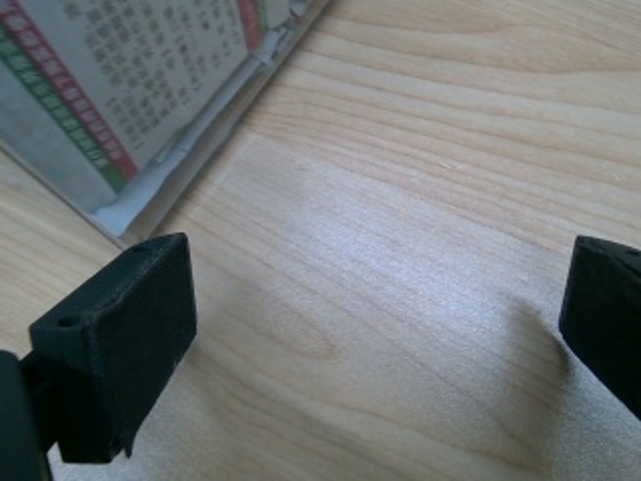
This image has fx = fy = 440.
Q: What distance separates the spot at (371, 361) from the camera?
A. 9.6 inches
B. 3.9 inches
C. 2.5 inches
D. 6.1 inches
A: B
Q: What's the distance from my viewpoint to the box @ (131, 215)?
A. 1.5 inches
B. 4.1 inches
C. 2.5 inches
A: B
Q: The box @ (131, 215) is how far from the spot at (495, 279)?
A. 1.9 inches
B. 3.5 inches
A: B
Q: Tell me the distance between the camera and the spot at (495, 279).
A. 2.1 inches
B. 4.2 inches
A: B
